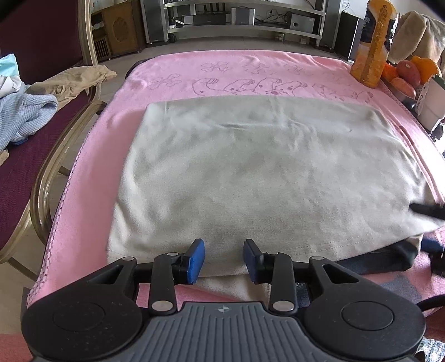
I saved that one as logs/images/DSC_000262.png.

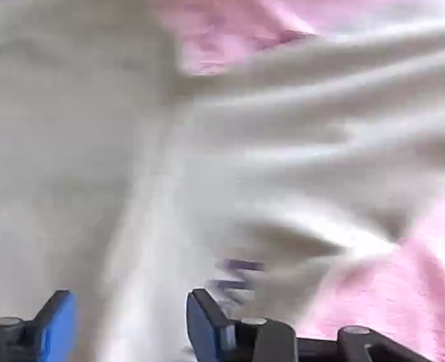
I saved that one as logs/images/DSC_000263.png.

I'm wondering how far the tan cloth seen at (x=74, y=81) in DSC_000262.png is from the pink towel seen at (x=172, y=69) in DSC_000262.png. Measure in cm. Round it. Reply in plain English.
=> The Euclidean distance from the pink towel seen at (x=172, y=69) in DSC_000262.png to the tan cloth seen at (x=74, y=81) in DSC_000262.png measures 21 cm.
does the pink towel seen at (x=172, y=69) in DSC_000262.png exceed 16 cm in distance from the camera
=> yes
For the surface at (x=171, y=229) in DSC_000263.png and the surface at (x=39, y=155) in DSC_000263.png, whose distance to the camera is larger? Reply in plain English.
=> Between the surface at (x=171, y=229) in DSC_000263.png and the surface at (x=39, y=155) in DSC_000263.png, the object deeper in the scene is the surface at (x=39, y=155) in DSC_000263.png.
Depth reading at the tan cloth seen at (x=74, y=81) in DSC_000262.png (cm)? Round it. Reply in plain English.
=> The tan cloth seen at (x=74, y=81) in DSC_000262.png sits 26 cm from the camera.
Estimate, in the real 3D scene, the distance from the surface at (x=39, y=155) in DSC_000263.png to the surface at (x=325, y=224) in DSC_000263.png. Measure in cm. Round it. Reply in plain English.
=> The estimated distance from the surface at (x=325, y=224) in DSC_000263.png to the surface at (x=39, y=155) in DSC_000263.png is 19 cm.
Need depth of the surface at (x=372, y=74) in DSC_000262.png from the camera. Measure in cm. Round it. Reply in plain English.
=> The z-distance from the camera to the surface at (x=372, y=74) in DSC_000262.png is 36 cm.
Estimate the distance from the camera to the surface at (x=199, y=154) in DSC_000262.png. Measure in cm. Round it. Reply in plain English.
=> The surface at (x=199, y=154) in DSC_000262.png lies at roughly 21 cm from the camera.
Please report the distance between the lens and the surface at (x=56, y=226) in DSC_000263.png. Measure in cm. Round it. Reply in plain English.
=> Relative to the camera, the surface at (x=56, y=226) in DSC_000263.png sits at a depth of 26 cm.
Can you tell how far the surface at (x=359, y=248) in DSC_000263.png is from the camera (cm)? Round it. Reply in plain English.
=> From where the picture was taken, the surface at (x=359, y=248) in DSC_000263.png is about 22 cm away.
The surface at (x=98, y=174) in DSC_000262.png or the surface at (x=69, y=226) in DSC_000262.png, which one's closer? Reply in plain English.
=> Between the surface at (x=98, y=174) in DSC_000262.png and the surface at (x=69, y=226) in DSC_000262.png, the nearer to the camera turns out to be the surface at (x=69, y=226) in DSC_000262.png.
